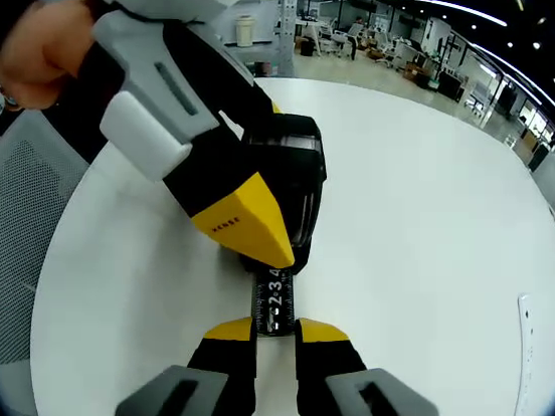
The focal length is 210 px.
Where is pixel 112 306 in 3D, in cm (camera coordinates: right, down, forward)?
(-13.1, 7.6, 11.6)

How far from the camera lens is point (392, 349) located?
0.11 metres

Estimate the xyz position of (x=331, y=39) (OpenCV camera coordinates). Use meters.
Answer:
(1.067, -3.444, 3.219)

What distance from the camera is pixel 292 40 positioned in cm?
62.0

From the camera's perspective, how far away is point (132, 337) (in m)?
0.10

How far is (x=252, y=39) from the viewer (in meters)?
0.76

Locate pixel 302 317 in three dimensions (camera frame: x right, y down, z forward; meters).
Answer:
(0.016, 0.071, 0.125)

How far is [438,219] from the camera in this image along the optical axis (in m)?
0.18

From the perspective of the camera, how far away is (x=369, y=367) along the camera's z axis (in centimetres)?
10.2

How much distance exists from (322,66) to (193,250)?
3.62 metres

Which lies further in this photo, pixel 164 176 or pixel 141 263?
pixel 141 263

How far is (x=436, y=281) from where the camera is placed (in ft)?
0.45

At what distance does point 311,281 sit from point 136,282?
13.4 cm

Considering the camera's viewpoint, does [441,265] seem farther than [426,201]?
No

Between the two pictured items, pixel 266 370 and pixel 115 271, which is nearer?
pixel 266 370

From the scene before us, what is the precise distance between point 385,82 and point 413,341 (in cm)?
376.1

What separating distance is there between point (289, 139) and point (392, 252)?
0.13 meters

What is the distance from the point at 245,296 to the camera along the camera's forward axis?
0.435 ft

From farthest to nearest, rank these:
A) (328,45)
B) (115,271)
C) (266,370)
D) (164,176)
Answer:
(328,45) > (115,271) > (266,370) > (164,176)

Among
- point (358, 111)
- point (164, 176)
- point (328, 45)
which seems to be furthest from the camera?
point (328, 45)

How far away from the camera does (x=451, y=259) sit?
150mm

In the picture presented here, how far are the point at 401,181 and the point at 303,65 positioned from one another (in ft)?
11.17

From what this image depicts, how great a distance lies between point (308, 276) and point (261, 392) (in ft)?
0.28
